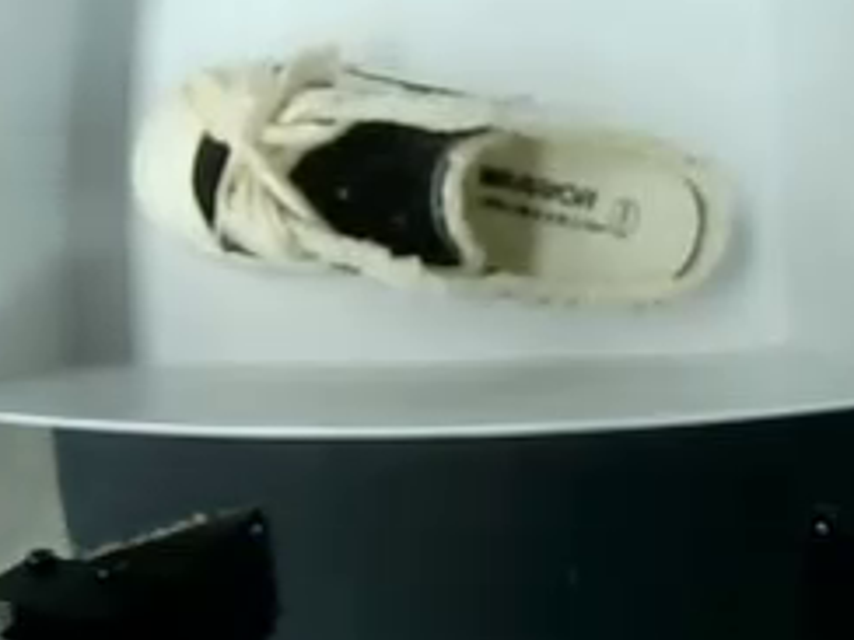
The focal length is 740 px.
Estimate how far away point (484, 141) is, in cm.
26.8
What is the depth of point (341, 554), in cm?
34.3
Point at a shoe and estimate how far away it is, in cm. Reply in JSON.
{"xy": [309, 162], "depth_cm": 27.5}
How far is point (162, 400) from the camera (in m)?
0.245
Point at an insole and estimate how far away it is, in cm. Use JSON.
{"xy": [565, 211], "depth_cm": 31.7}
